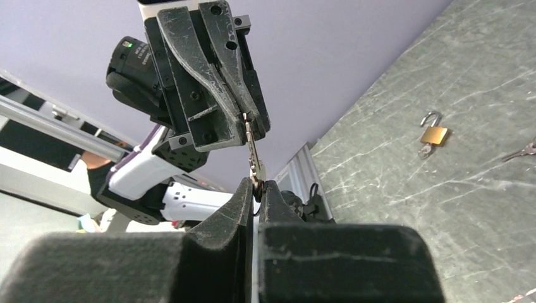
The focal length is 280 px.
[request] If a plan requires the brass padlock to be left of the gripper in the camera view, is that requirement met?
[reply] No.
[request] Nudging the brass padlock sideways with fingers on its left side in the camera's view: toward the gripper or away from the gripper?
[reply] Away from the gripper.
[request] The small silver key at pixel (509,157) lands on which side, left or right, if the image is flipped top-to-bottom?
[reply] Right.
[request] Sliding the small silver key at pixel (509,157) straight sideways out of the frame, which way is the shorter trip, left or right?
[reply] Right.
